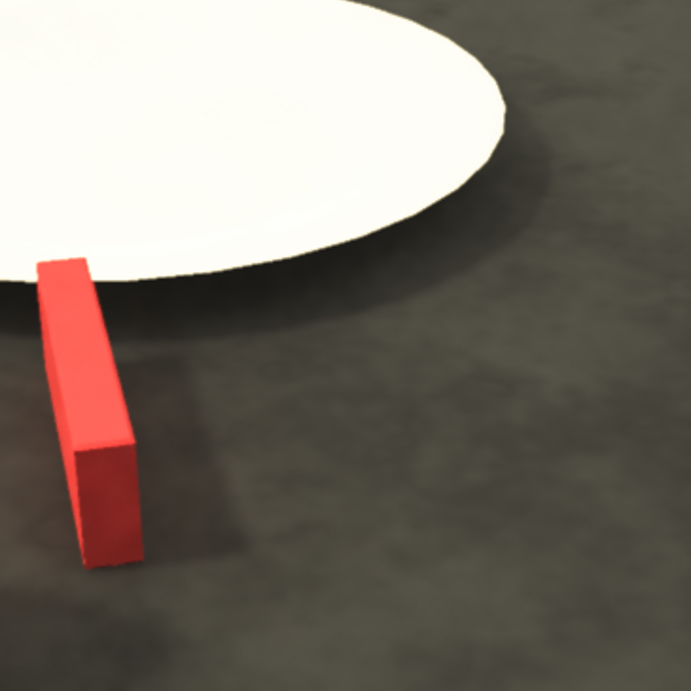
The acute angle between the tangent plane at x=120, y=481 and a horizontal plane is 90°.
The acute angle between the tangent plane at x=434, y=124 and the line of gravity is 73°.
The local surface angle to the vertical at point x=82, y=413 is 89°.
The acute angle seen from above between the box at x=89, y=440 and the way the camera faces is 14°.
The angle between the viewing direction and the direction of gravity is 60°.
